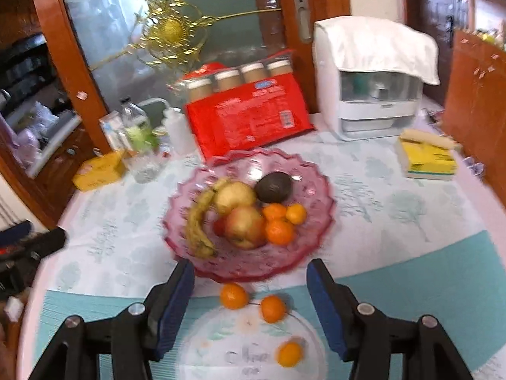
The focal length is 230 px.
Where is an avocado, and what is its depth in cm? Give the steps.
Pixel: (273, 188)
Opposite edges: (254, 187), (291, 187)
Size in the image = 291 − 254 = 37 px
Physical size ≈ 6.6 cm
Depth = focal length × physical size / size in the image = 230 × 6.6 / 37 = 41.0 cm
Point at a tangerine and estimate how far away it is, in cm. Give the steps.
Pixel: (233, 296)
Opposite edges: (220, 297), (248, 294)
Size in the image = √((248 − 220)² + (297 − 294)²) = 28 px
Physical size ≈ 3.8 cm
Depth = focal length × physical size / size in the image = 230 × 3.8 / 28 = 31.2 cm
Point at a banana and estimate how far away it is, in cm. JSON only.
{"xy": [199, 243], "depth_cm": 32.0}
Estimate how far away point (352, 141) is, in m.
0.530
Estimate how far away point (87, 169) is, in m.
0.610
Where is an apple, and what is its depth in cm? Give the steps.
Pixel: (246, 222)
Opposite edges: (245, 206), (245, 249)
Size in the image = 249 − 206 = 43 px
Physical size ≈ 6.6 cm
Depth = focal length × physical size / size in the image = 230 × 6.6 / 43 = 35.3 cm
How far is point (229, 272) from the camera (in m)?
0.302
